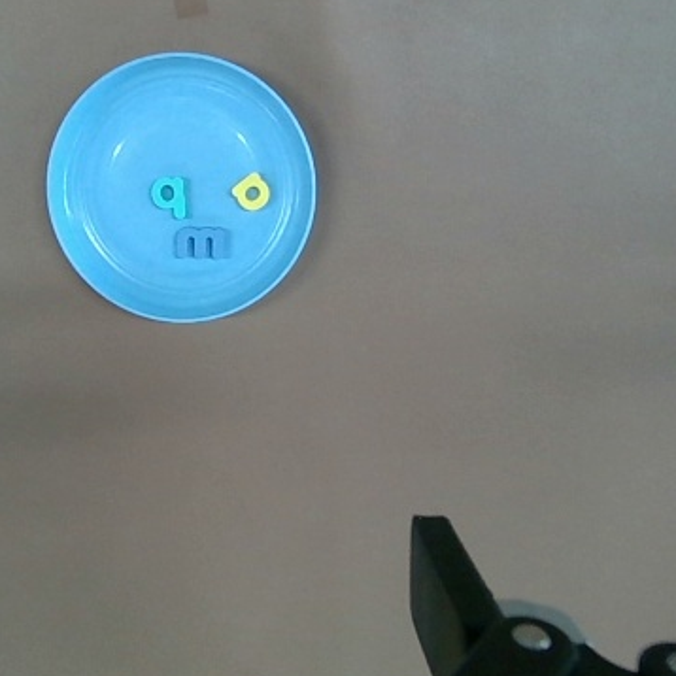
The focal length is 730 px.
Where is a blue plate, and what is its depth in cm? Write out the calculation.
Location: (182, 189)
Endpoints: (181, 53), (181, 321)
Apparent size = 321 - 53 = 268 px
Actual size ~ 19.8 cm
Depth = focal length * actual size / apparent size = 730 * 19.8 / 268 = 53.9 cm
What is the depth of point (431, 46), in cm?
53.9
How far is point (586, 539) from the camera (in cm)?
59.8
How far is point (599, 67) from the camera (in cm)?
53.8
